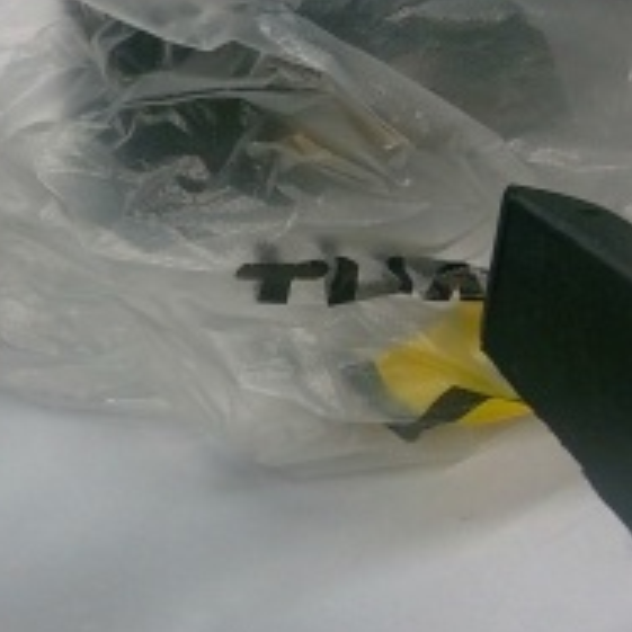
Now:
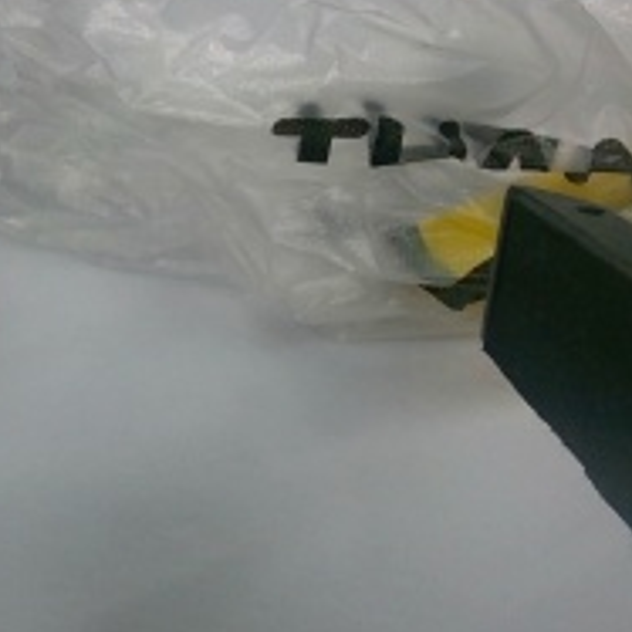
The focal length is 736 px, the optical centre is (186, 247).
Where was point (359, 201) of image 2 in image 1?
[320, 340]
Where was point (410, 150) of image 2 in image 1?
[364, 287]
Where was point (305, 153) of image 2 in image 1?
[265, 294]
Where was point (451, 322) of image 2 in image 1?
[409, 454]
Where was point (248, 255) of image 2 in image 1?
[208, 395]
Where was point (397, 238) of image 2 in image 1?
[356, 375]
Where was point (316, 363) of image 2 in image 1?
[274, 500]
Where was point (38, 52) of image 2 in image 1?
out of view
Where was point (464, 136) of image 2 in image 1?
[409, 270]
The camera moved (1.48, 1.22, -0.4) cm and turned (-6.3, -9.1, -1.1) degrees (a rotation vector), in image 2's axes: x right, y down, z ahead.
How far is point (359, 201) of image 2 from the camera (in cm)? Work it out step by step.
In image 1: (320, 340)
Lens distortion: small
With the camera's turn undone = (320, 340) rotated by (6.3, 9.1, 1.1) degrees = (443, 264)
Parallax in x = 443 - 359 = 84 px
Pixels from centre = 443 - 186 = 257 px
Depth = (focal length × move right - pixels from centre × move ahead) / parallax = (736 × 1.48 - 257 × (-0.4)) / 84 = (1089.28 - (-102.8)) / 84 = 1192.08 / 84 = 14.2 cm
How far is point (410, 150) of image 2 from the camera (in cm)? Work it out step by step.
In image 1: (364, 287)
Lens distortion: small
With the camera's turn undone = (364, 287) rotated by (6.3, 9.1, 1.1) degrees = (494, 211)
Parallax in x = 494 - 410 = 84 px
Pixels from centre = 494 - 186 = 308 px
Depth = (focal length × move right - pixels from centre × move ahead) / parallax = (736 × 1.48 - 308 × (-0.4)) / 84 = (1089.28 - (-123.2)) / 84 = 1212.48 / 84 = 14.4 cm
